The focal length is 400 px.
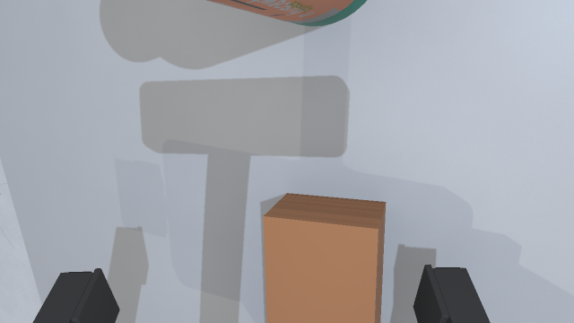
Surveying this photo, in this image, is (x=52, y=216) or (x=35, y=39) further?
(x=52, y=216)

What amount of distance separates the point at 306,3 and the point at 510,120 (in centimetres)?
7.8

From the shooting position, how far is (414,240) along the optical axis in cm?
14.6

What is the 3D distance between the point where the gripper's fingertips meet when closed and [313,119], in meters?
0.06

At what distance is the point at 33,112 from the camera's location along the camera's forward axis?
0.627ft

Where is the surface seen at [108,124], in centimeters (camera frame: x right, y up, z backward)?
(-7.9, 1.7, -17.8)

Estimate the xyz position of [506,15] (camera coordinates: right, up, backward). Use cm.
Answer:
(6.6, 4.4, -12.1)

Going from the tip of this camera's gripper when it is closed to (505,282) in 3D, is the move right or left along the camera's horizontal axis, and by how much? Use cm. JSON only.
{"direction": "right", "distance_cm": 8.4}

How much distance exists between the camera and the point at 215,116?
0.16 meters

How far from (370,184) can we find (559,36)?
73 millimetres

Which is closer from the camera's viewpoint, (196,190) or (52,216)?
(196,190)

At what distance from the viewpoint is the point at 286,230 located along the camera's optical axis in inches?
5.24

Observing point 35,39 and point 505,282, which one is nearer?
point 505,282

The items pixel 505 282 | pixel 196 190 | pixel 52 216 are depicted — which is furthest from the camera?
pixel 52 216

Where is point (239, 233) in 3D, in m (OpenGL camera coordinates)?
(-0.020, -0.031, -0.170)

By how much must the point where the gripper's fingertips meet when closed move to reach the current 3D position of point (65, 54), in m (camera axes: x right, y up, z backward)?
(-0.091, 0.089, -0.045)

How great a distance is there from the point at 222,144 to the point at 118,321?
117 mm

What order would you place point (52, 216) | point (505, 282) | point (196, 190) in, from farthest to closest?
point (52, 216)
point (196, 190)
point (505, 282)

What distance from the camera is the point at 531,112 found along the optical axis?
0.12 meters

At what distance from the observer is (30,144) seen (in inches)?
7.74

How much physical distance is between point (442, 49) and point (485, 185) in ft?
0.15

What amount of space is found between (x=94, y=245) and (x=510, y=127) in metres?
0.19

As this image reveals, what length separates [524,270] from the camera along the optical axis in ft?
0.45

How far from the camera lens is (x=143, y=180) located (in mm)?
179

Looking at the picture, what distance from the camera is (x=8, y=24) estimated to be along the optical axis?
18.3 cm
